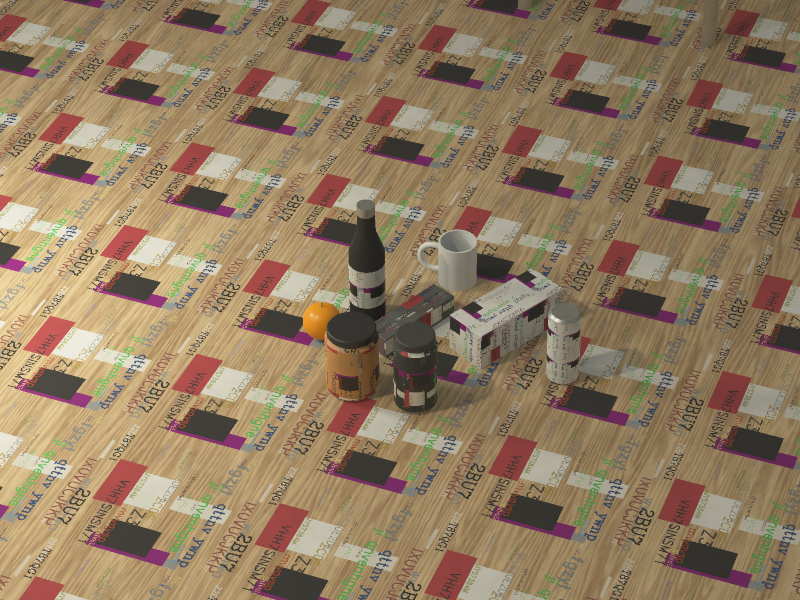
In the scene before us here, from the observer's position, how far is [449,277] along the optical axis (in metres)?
3.850

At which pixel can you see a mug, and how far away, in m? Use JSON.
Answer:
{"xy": [454, 260], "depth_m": 3.824}

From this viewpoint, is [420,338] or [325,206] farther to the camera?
[325,206]

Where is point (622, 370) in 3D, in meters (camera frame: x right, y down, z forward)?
(0.362, 0.115, 3.702)

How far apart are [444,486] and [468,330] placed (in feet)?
1.009

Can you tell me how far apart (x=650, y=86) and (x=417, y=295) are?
0.818 m

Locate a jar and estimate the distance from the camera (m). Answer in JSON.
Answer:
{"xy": [415, 367], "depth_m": 3.557}

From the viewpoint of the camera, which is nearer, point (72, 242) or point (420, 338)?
point (420, 338)

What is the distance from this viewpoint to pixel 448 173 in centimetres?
413.3

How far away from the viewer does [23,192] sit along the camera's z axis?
4096mm

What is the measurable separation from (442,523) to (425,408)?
24.9cm

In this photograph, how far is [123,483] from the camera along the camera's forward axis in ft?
11.492

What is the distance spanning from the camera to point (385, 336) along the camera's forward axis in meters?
3.713

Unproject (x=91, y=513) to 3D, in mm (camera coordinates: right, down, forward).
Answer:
(-468, 324, 3452)

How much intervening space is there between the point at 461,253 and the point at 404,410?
33.4 centimetres

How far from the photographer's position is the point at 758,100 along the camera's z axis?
431.0 cm

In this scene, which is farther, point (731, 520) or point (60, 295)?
point (60, 295)

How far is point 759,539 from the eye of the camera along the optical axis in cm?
339.9

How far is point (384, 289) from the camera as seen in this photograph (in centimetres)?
376.9
